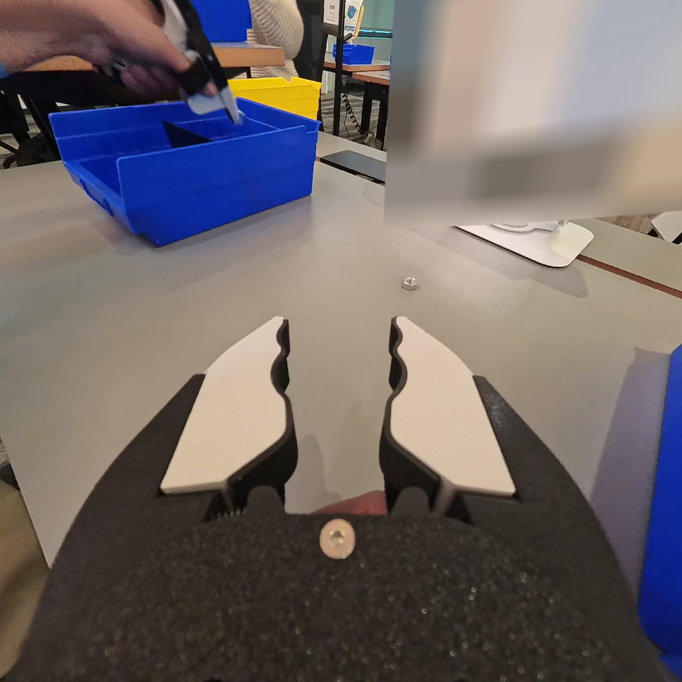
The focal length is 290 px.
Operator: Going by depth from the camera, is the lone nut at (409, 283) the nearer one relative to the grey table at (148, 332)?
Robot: No.
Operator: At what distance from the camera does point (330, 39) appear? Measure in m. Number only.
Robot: 3.299
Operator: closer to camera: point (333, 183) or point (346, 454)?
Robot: point (346, 454)
